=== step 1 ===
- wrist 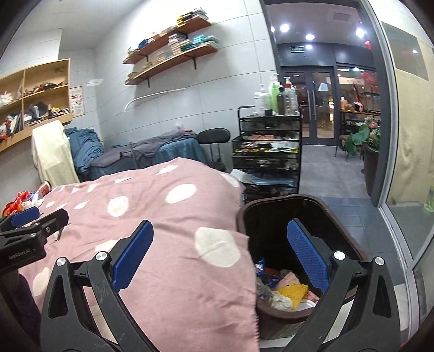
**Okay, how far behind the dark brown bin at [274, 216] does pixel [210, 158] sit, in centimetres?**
The gap is 115 centimetres.

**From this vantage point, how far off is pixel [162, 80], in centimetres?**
Looks like 155 centimetres.

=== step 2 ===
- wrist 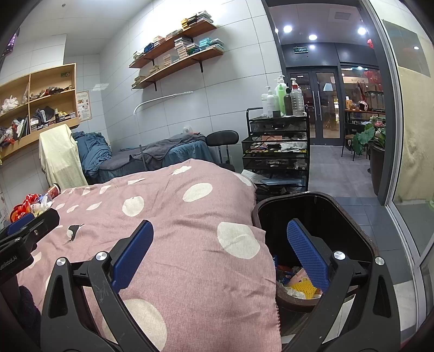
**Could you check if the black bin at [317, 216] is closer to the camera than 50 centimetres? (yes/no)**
Yes

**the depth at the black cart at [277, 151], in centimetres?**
I'd say 74 centimetres.

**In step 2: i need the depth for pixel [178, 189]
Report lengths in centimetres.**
I'd say 41 centimetres.

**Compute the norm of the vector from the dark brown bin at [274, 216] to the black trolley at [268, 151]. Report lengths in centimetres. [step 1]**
Estimated: 40 centimetres.

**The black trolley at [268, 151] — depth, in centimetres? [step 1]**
Looks like 74 centimetres.

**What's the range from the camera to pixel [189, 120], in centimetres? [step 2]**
About 167 centimetres from the camera.

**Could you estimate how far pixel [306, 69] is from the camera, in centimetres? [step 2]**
322 centimetres.

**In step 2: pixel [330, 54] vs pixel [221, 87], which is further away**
The more distant is pixel [330, 54].

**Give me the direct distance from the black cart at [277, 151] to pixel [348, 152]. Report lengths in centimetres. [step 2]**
About 338 centimetres apart.

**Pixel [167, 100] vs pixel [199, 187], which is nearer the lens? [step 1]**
Pretty sure it's pixel [199, 187].

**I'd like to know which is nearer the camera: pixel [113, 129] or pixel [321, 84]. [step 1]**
pixel [113, 129]

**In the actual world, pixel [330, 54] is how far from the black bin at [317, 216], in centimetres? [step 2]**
My estimate is 461 centimetres.

